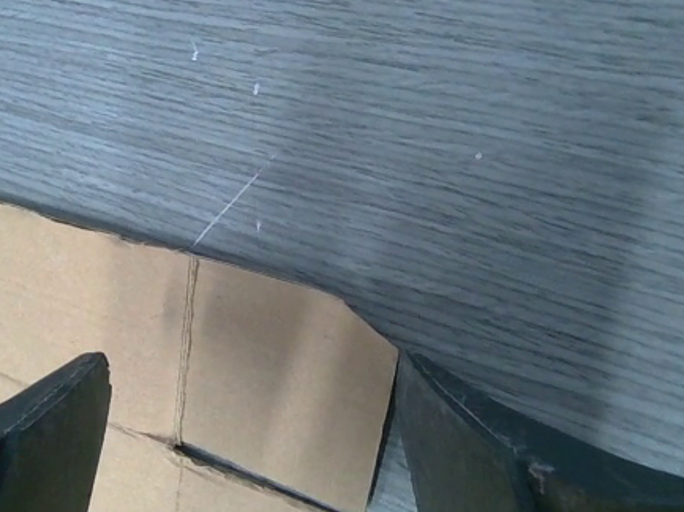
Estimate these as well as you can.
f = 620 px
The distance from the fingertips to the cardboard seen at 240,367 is 0.9 inches.
